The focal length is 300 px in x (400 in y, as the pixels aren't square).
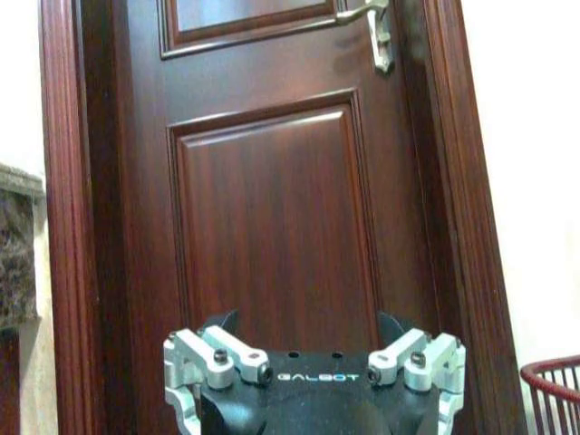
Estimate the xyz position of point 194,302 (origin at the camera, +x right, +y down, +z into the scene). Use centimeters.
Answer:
(-23.4, 14.3, 68.4)

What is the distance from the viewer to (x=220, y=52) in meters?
0.728

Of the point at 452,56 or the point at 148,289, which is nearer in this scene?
the point at 452,56

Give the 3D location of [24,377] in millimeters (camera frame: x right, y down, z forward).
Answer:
(-527, 230, 570)

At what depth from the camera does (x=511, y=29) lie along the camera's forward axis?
60.7cm

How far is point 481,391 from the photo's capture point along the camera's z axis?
21.26 inches

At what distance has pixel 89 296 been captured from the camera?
1.885ft

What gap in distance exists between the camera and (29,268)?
0.562 m

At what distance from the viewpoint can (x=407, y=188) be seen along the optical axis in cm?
69.1

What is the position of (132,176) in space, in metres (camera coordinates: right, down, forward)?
(-0.393, -0.080, 0.708)

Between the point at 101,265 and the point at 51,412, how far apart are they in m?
0.224

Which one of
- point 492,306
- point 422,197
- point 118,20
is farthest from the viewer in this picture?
point 118,20

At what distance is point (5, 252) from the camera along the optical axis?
522mm

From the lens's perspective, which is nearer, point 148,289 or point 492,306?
point 492,306

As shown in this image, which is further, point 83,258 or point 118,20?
point 118,20

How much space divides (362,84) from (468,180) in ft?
0.963

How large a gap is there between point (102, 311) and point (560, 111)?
3.197ft

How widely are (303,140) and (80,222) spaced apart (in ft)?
1.602

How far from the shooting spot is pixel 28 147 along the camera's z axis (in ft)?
2.047

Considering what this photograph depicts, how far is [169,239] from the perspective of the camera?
27.38 inches

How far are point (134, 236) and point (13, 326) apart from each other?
0.792 feet

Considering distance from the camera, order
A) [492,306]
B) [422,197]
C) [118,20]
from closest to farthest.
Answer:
1. [492,306]
2. [422,197]
3. [118,20]

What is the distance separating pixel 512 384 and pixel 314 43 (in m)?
0.676
